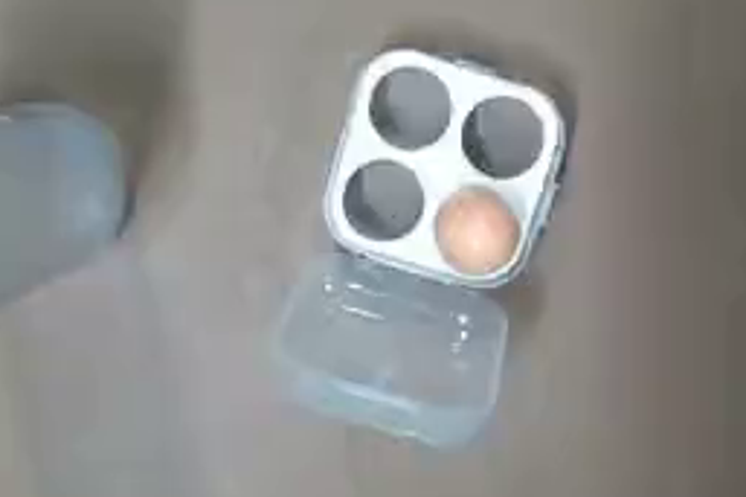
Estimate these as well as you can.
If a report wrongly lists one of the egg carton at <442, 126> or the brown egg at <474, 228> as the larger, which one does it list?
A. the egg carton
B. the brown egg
B
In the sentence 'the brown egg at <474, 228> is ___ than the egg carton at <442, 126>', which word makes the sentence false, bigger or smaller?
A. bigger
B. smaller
A
